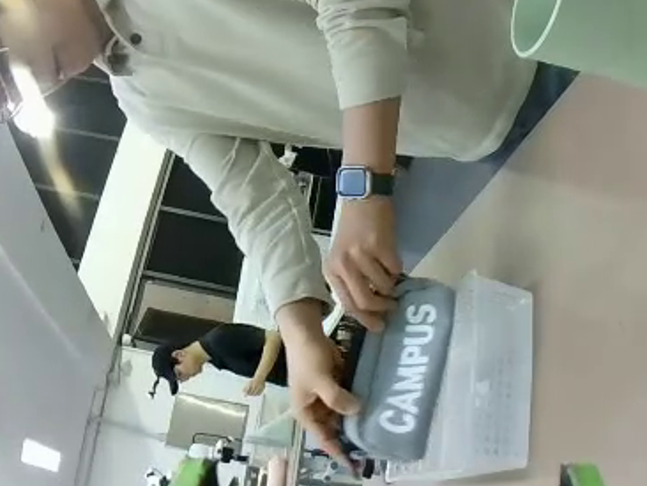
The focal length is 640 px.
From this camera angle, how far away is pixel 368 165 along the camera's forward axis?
0.684 meters

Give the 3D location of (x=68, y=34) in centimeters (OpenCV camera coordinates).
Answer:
(-30.7, -25.4, 71.2)

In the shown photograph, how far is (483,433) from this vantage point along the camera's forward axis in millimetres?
538

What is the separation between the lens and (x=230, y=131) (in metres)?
0.891

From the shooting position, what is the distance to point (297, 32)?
75.4cm

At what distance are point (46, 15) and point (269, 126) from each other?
333 mm

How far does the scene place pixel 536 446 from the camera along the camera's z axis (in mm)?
560

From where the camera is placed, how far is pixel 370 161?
684 millimetres

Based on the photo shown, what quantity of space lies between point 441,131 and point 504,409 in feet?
1.437

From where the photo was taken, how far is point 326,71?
788mm

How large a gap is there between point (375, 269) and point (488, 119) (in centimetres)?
31.4

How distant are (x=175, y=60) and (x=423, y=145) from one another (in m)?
0.362

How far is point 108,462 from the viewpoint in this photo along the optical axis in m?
5.394

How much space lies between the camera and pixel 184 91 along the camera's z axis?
81.8 cm

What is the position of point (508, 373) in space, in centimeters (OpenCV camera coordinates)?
(16.7, 11.7, 55.8)

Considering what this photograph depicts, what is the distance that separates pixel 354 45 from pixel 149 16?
0.265 meters

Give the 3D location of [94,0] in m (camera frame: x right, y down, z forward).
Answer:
(-0.280, -0.299, 0.721)
